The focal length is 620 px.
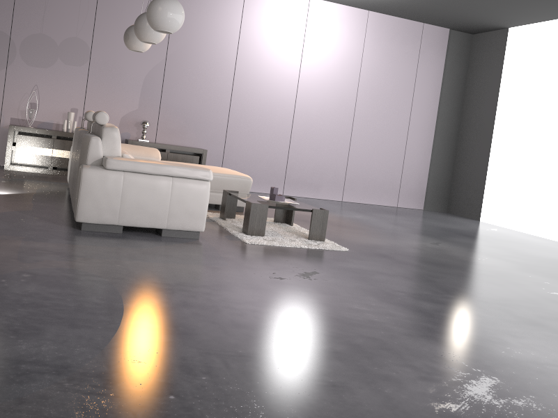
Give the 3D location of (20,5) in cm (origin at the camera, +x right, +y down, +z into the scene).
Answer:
(-331, -261, 772)

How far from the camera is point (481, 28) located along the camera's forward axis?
954cm

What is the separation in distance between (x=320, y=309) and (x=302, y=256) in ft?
4.54

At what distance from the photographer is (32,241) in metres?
3.78

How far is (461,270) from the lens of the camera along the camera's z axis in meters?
4.87

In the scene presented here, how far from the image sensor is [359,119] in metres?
9.58

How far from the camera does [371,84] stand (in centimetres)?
957

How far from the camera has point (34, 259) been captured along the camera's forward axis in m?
3.35

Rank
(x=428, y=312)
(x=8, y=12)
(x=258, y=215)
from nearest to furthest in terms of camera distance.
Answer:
(x=428, y=312), (x=258, y=215), (x=8, y=12)

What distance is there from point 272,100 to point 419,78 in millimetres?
2527

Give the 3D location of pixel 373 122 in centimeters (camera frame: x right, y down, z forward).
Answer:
(150, -138, 968)

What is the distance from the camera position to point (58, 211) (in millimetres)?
5019

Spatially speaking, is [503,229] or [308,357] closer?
[308,357]

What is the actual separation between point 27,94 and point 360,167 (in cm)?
497

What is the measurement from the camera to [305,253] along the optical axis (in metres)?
4.68

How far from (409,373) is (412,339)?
0.45m

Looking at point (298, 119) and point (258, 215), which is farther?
point (298, 119)

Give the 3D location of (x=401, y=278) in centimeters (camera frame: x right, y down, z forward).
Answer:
(83, 47, 424)

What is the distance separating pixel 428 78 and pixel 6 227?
7504mm

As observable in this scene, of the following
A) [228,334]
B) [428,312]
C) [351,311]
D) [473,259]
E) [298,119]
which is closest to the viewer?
[228,334]

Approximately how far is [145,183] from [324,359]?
2415mm

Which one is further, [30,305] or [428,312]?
[428,312]

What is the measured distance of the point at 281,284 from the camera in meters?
3.57
